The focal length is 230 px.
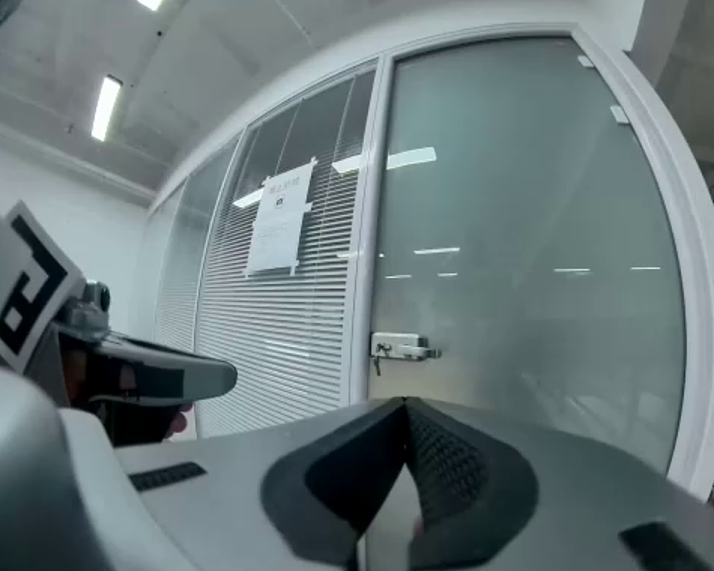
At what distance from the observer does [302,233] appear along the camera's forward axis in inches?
33.36

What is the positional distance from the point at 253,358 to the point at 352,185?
0.778m

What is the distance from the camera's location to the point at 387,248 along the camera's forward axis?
2.208 feet

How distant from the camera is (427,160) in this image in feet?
2.110

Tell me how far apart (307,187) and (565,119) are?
93.6cm

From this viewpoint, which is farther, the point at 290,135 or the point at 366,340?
the point at 290,135

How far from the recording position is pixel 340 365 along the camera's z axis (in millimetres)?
658

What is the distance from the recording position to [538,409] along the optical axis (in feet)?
1.221

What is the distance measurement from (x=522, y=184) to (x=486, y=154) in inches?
5.85

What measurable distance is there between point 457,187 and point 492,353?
469 millimetres

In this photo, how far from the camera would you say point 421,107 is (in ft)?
2.288

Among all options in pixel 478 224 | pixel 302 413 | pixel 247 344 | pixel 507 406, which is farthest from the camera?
pixel 247 344

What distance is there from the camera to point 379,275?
67.3 centimetres

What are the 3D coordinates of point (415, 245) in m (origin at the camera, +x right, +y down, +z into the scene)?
(0.165, -0.115, 0.624)

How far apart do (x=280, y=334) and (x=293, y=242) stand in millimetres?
343

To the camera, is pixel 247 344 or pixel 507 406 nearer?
pixel 507 406

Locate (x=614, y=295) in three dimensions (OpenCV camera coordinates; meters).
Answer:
(0.572, 0.021, 0.313)

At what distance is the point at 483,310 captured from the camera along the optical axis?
491mm

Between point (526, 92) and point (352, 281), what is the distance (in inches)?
33.89

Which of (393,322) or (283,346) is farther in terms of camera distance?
(283,346)

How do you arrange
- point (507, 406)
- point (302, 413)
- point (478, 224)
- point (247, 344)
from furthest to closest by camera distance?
point (247, 344)
point (302, 413)
point (478, 224)
point (507, 406)

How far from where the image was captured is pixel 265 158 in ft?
3.808

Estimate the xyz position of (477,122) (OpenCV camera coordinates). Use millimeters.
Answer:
(363, -533, 569)
